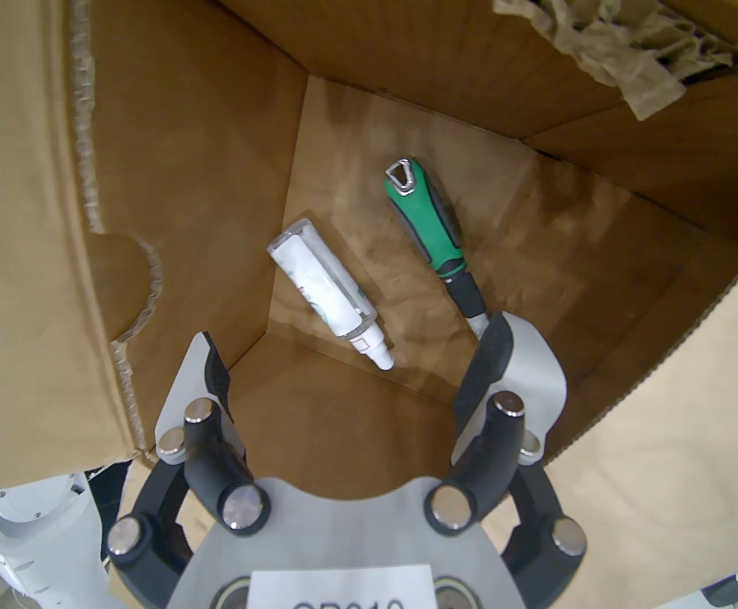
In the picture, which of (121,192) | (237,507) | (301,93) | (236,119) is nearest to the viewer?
(237,507)

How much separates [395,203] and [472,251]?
0.243 ft

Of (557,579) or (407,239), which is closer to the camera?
(557,579)

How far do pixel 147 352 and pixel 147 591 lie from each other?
12.4cm

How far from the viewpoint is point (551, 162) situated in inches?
7.00

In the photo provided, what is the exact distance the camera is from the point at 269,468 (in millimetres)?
221

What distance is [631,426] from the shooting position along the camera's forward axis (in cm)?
25.2

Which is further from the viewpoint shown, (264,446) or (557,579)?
(264,446)

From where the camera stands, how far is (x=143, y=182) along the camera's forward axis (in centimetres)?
11.4

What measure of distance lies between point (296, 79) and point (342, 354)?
236 mm

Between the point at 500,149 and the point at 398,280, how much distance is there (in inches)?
4.87

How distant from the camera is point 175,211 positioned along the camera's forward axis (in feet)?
0.443

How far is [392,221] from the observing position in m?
0.222

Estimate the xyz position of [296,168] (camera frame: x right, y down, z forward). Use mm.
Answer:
(-47, -116, 219)

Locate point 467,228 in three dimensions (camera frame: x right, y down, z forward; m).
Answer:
(0.086, -0.065, 0.210)

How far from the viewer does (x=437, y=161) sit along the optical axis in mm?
194

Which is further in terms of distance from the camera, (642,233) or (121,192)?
(642,233)

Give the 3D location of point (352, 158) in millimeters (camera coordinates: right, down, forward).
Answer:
(-2, -117, 207)

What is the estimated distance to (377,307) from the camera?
260 millimetres

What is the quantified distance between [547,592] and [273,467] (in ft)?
0.661

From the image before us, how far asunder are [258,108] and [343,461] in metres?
0.261

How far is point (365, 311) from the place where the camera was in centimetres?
23.6

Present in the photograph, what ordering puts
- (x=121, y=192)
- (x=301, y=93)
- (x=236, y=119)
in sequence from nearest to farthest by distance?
1. (x=121, y=192)
2. (x=236, y=119)
3. (x=301, y=93)
